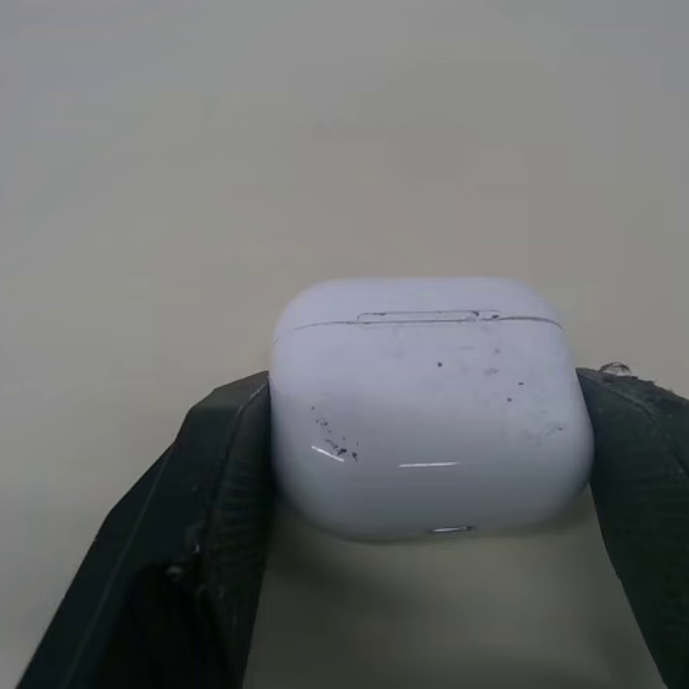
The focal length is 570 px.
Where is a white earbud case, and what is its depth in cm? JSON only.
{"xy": [431, 405], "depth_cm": 8.1}
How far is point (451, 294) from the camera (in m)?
0.094
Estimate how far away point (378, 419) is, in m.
0.080
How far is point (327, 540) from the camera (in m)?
0.093
